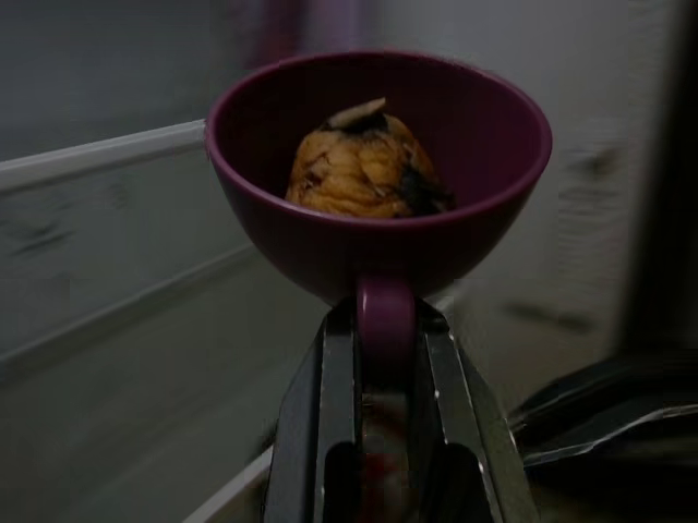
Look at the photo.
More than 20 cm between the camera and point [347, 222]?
no
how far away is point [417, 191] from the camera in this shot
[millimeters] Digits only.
131
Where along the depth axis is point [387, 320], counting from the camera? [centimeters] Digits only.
8.7
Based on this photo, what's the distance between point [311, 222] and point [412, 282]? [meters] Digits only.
0.029
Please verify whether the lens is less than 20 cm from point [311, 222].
yes
